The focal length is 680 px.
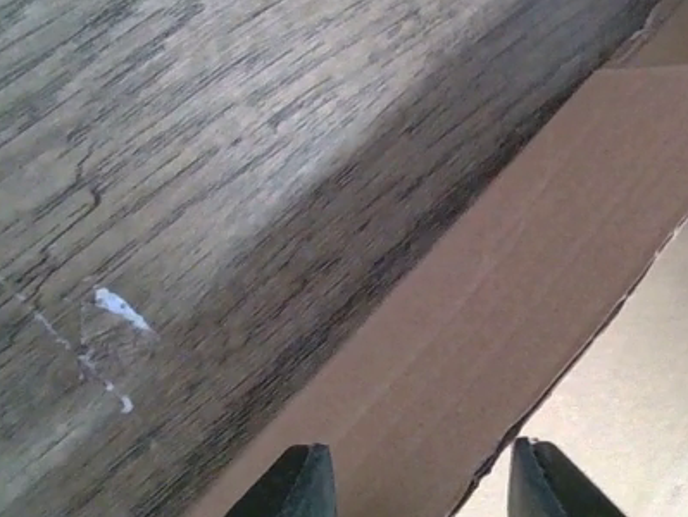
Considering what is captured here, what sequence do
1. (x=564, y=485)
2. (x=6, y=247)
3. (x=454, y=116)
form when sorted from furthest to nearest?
1. (x=454, y=116)
2. (x=6, y=247)
3. (x=564, y=485)

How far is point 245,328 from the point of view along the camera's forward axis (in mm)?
133

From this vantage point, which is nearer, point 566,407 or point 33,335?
point 33,335

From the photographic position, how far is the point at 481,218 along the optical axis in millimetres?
138

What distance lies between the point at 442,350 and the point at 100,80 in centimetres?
7.6

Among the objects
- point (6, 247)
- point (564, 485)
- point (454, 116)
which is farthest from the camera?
point (454, 116)

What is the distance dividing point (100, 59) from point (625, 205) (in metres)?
0.096

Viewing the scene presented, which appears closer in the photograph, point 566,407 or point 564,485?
point 564,485

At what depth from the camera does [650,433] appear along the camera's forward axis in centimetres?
16.0

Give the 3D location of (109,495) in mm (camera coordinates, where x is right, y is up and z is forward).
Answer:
(-42, -43, 130)

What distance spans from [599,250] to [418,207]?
0.133 ft

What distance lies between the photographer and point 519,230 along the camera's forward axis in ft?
0.424

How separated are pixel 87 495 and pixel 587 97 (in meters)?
0.127

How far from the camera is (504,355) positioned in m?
0.112

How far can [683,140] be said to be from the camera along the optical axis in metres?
0.117

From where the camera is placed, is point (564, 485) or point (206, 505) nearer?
point (564, 485)

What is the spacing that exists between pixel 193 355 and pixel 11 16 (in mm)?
66

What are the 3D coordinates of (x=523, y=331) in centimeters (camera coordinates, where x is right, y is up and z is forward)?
(3.1, -1.2, 11.3)

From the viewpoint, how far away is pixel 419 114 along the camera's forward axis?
0.453ft

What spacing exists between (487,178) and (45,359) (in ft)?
0.302

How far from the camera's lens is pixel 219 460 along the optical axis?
0.135 meters

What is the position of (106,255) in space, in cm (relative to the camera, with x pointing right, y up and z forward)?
(-4.2, 0.1, 12.5)

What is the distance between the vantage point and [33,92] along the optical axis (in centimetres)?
11.8
